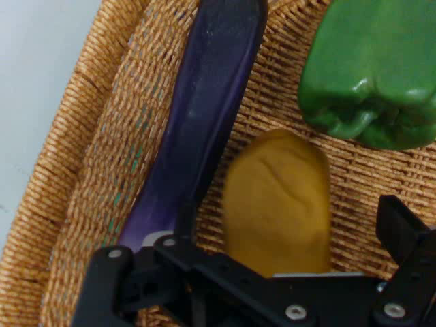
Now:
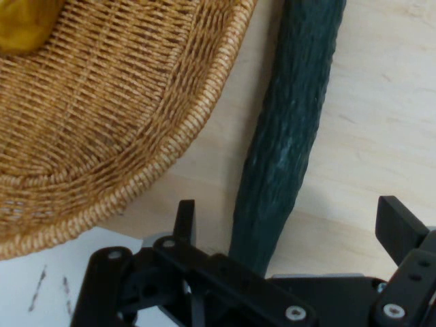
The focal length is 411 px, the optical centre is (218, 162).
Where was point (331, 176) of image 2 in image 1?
out of view
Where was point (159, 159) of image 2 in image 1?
out of view
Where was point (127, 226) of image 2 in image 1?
out of view
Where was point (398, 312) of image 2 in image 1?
on the gripper
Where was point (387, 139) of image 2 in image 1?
out of view
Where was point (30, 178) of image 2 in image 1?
out of view
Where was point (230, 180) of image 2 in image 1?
out of view
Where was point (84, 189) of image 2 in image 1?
out of view
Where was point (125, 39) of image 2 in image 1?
hidden
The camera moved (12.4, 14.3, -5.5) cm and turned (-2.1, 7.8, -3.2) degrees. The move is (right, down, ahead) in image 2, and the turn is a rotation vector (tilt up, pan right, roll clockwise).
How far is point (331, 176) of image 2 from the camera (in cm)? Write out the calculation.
In image 1: out of view, so can't triangulate
Estimated depth ≈ 26.3 cm
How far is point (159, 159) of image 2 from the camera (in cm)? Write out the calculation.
In image 1: out of view, so can't triangulate
Estimated depth ≈ 18.7 cm
